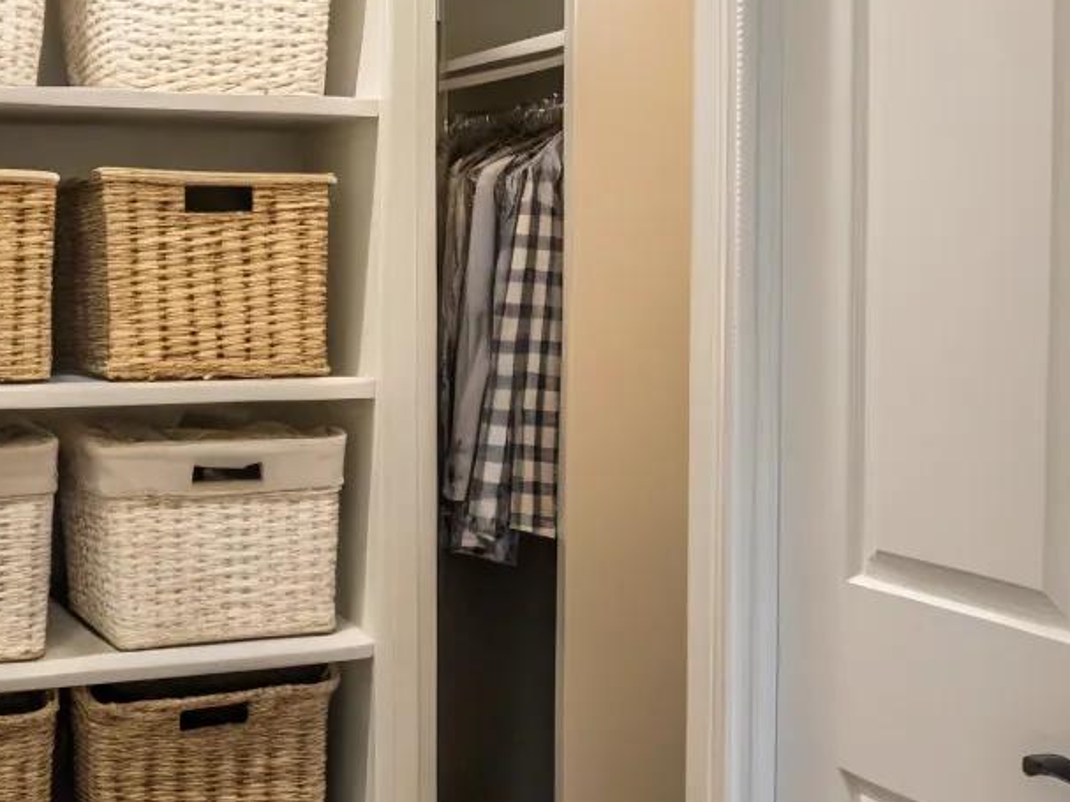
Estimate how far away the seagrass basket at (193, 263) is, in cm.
227.9
